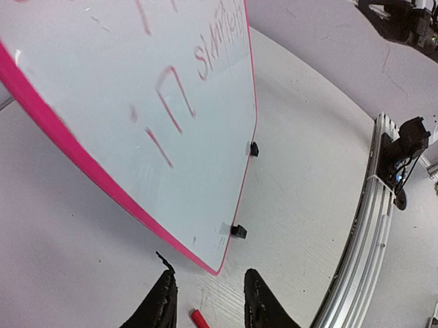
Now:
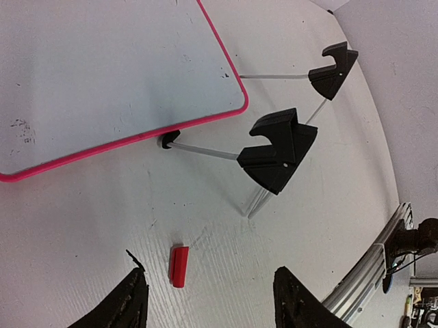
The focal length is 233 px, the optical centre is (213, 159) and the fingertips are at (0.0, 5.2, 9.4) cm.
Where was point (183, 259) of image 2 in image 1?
[200, 318]
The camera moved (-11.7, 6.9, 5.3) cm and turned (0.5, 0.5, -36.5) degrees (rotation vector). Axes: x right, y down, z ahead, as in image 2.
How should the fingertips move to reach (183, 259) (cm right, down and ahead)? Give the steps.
In image 1: (200, 318)
Lens distortion: too large to triangulate
Depth by eye ≈ 20.9 cm
Right of the camera ≈ -2.8 cm
Down from the camera ≈ 9.6 cm
From the fingertips = (right, down, depth) − fingertips = (-2.8, 9.6, 20.9) − (0.0, 5.2, 9.4) = (-2.8, 4.4, 11.5) cm
Between the fingers? no
